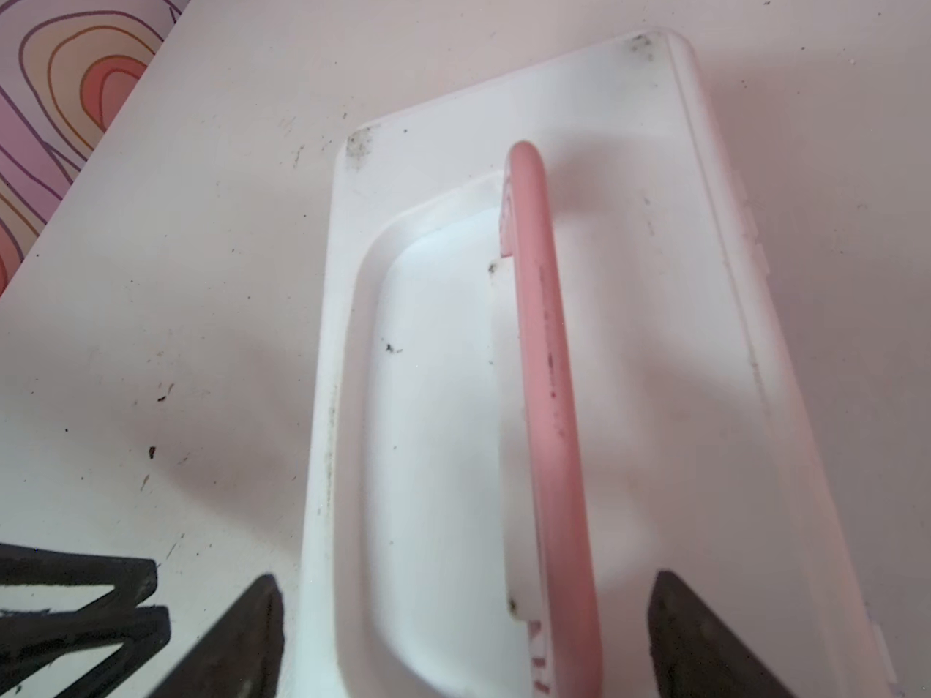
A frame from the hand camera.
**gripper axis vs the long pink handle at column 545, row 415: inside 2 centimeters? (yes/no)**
no

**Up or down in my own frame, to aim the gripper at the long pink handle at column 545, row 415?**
You'd move up.

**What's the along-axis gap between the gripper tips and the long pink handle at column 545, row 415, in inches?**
The long pink handle at column 545, row 415 is 0.9 inches ahead.

